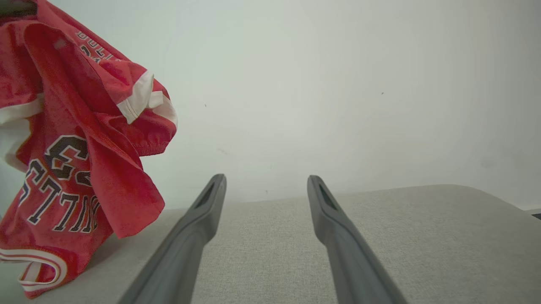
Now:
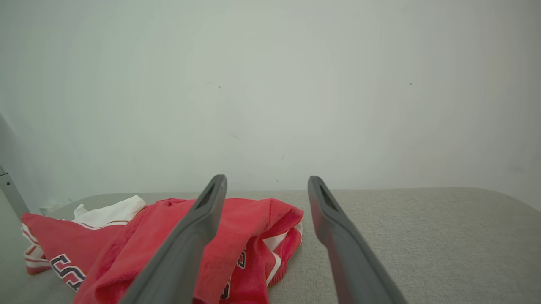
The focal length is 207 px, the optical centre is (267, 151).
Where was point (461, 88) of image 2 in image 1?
[428, 94]
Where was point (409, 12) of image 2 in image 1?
[375, 30]
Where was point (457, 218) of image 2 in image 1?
[428, 213]
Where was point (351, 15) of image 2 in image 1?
[323, 35]
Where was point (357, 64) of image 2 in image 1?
[332, 78]
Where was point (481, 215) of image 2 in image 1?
[451, 208]
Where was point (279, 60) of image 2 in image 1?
[260, 78]
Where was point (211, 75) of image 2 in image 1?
[197, 95]
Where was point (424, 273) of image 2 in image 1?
[398, 264]
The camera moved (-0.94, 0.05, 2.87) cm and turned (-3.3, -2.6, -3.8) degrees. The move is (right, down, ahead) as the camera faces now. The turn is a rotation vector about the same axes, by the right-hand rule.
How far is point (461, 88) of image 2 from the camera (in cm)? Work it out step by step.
Same point in image 1: (428, 94)
Lens distortion: too large to triangulate
Depth by eye ≈ 51.5 cm
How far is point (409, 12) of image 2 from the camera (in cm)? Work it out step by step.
Same point in image 1: (375, 30)
Lens distortion: too large to triangulate
Depth by eye ≈ 48.6 cm
